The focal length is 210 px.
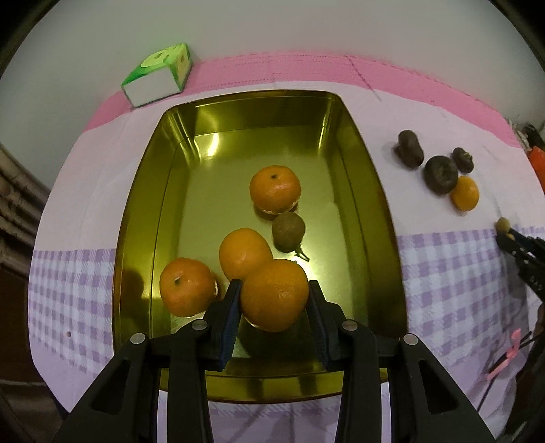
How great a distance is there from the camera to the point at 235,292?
103 millimetres

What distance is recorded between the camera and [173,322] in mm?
137

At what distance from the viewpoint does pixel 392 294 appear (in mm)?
108

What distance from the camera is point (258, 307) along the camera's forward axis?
98 mm

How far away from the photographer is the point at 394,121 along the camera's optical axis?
0.722 ft

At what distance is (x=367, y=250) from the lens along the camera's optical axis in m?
0.150

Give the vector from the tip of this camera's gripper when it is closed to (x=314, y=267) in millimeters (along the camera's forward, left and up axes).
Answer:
(22, -31, 8)

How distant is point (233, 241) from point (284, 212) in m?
0.043

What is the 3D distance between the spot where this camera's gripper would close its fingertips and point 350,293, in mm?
60

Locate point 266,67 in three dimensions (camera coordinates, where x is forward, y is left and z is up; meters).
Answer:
(0.277, 0.011, 0.276)

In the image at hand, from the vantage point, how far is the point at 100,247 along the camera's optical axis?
0.160 m

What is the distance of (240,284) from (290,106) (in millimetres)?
173

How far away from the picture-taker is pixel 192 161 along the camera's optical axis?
19.4 cm

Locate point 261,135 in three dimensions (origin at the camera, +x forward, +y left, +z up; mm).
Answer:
(205, 13, 101)

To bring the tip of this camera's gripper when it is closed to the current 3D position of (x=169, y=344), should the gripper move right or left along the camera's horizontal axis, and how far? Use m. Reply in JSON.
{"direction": "left", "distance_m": 0.042}

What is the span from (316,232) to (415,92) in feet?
1.182

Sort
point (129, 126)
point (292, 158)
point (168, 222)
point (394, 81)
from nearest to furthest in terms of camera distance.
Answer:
point (168, 222), point (292, 158), point (129, 126), point (394, 81)

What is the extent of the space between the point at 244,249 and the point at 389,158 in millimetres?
181

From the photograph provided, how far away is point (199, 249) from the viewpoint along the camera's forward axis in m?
0.159

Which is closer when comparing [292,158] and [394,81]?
[292,158]

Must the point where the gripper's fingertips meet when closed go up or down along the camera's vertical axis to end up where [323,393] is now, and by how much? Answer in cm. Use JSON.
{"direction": "down", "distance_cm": 4.8}

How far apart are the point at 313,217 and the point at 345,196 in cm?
3.7

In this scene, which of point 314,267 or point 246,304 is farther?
point 314,267

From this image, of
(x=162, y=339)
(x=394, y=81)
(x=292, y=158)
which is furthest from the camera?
(x=394, y=81)

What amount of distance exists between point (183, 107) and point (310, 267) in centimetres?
19.1

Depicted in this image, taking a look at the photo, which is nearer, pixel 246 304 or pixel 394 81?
pixel 246 304

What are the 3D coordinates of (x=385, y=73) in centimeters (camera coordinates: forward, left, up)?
(28.0, -22.0, 31.0)
